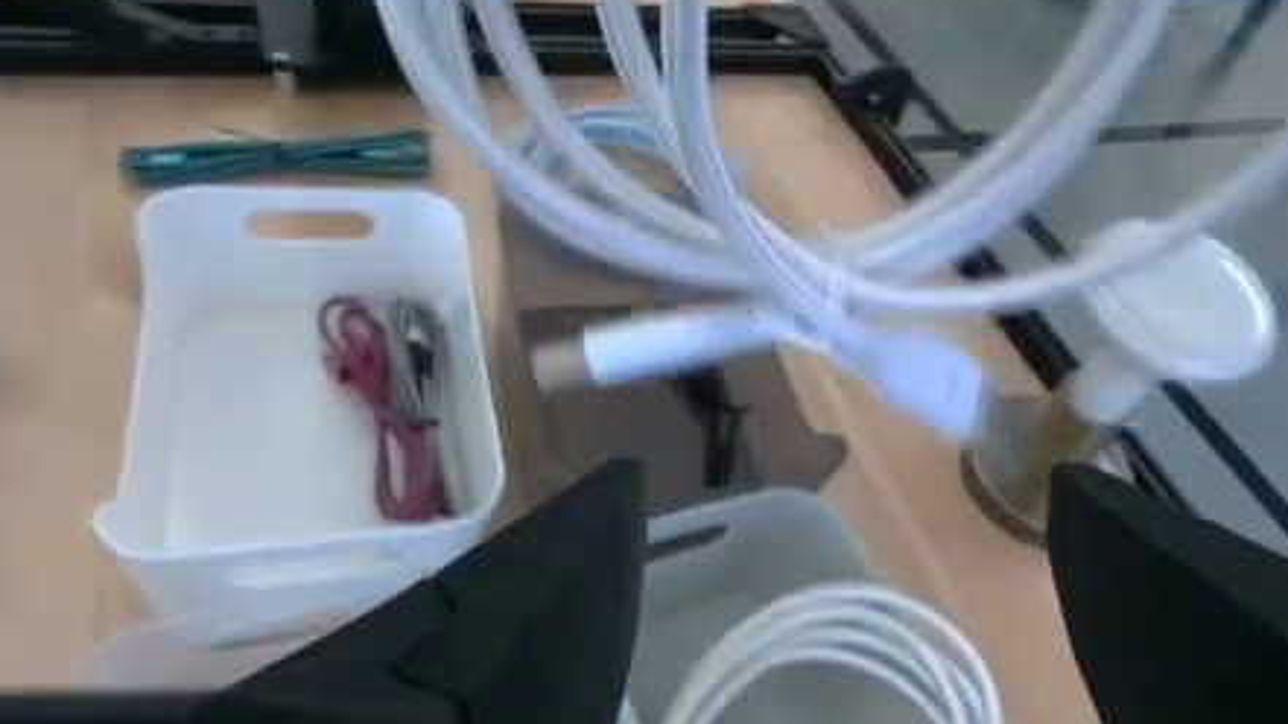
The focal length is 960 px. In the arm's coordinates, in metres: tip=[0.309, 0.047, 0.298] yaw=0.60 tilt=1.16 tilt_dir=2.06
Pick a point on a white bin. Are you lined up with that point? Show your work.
White bin: pixel (229, 413)
Spot straight below the gripper: below the image
Error right in the image ~ -0.196 m
Error up in the image ~ 0.227 m
Image right, in the arm's axes = (cos(yaw), sin(yaw)) = (cos(0.60), sin(0.60)) = (0.825, 0.565)
Image up, in the arm's axes = (-sin(yaw), cos(yaw)) = (-0.565, 0.825)
Move = error right * image right + error up * image up = -0.196 * (0.825, 0.565) + 0.227 * (-0.565, 0.825) = (-0.290, 0.077) m
Goal = tip + move = (0.309, 0.047) + (-0.290, 0.077) = (0.019, 0.124) m
Distance to move = sqrt((-0.290)**2 + 0.077**2) = 0.300 m
Lined up (within 0.02 m)? 0.300 >= 0.02, so no
